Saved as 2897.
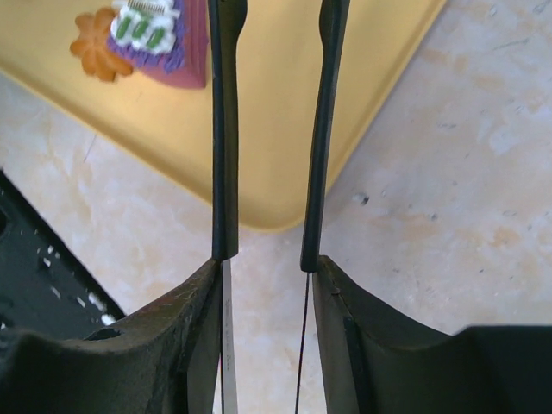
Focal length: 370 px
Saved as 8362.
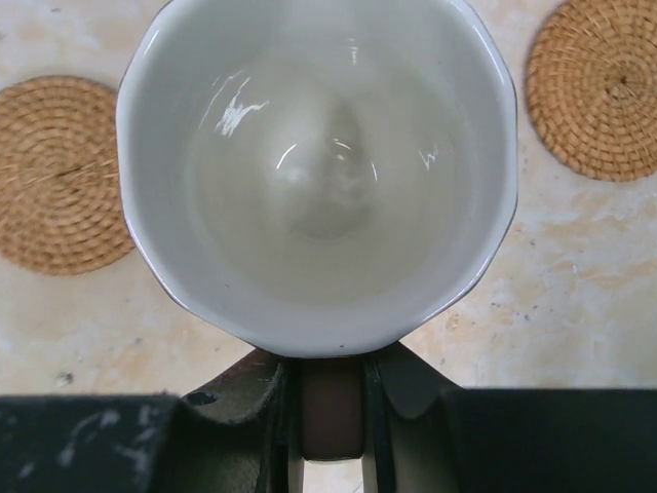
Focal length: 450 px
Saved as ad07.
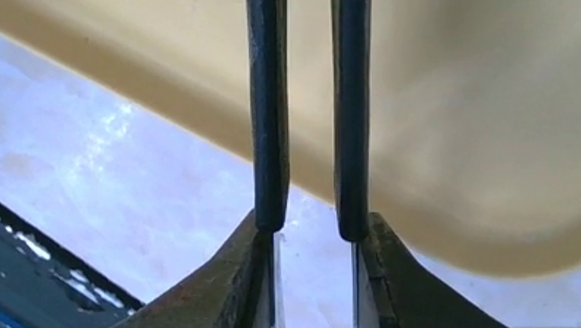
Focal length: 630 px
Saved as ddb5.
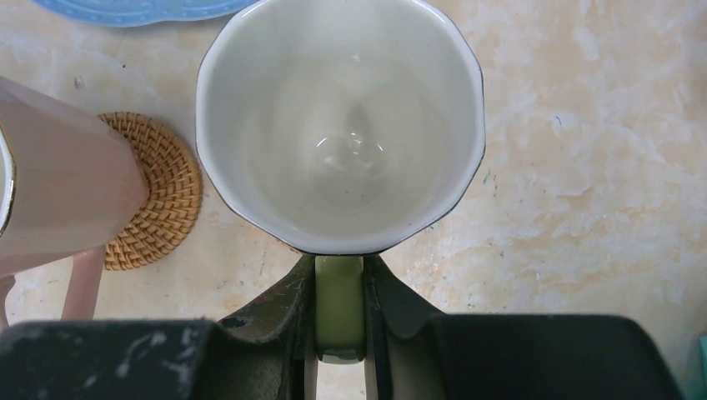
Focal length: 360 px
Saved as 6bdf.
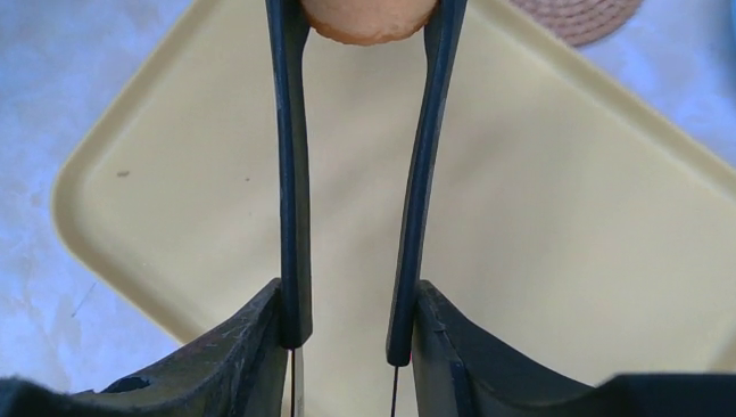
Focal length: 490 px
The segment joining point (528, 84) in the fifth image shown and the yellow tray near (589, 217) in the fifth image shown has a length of 7.1 cm.
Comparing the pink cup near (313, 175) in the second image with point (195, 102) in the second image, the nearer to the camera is point (195, 102) in the second image.
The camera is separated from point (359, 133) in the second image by 11.9 cm.
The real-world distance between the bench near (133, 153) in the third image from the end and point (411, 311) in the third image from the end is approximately 16.3 cm.
